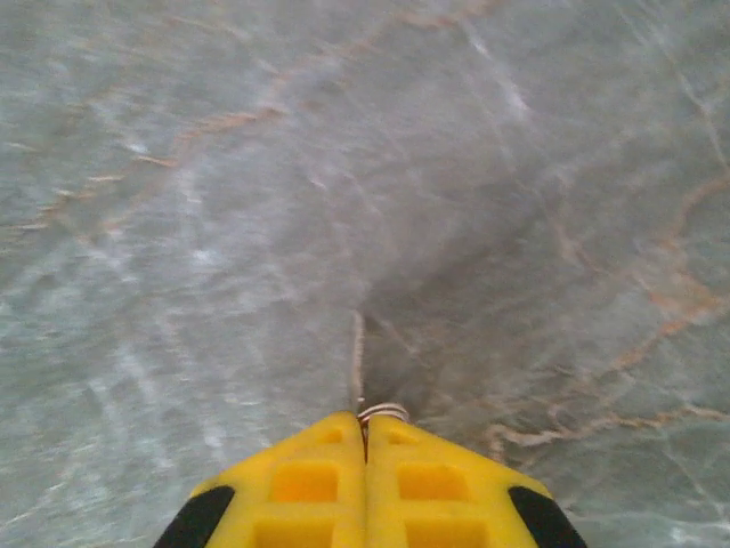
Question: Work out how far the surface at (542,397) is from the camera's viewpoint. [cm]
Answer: around 9.3 cm

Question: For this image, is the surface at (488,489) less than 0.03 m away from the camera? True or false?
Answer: false

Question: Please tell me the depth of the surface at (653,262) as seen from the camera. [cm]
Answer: around 8.6 cm

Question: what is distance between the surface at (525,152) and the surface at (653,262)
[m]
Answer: around 0.033 m

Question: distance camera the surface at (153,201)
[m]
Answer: around 0.110 m

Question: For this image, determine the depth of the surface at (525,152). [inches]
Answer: around 3.5 in

